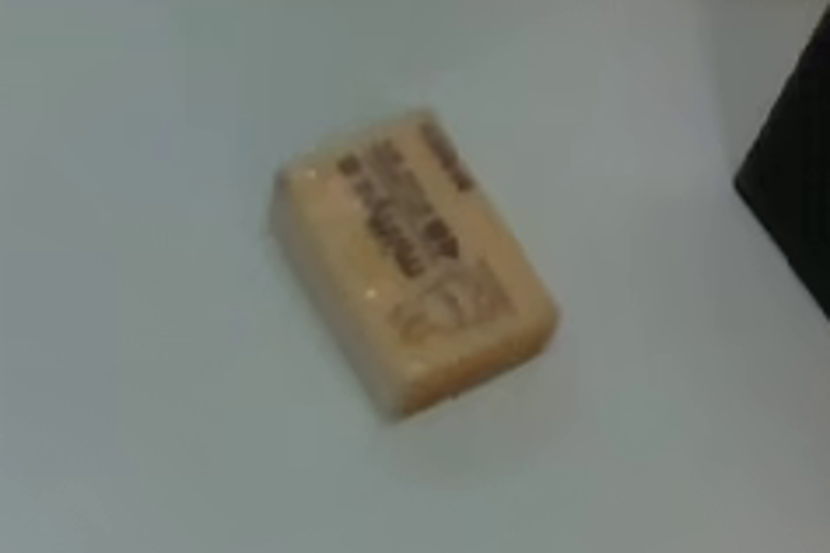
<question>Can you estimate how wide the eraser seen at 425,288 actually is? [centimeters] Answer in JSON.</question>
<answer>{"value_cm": 2.4}</answer>
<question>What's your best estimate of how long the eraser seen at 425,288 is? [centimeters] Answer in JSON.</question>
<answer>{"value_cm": 3.3}</answer>
